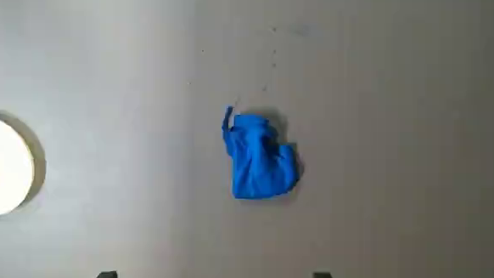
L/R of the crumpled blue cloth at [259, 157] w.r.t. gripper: Right
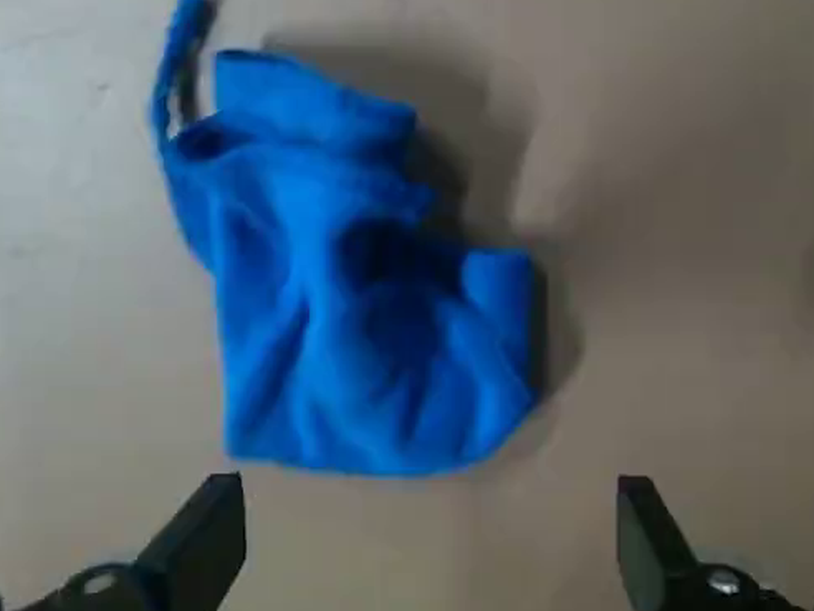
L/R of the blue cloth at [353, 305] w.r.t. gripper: Left
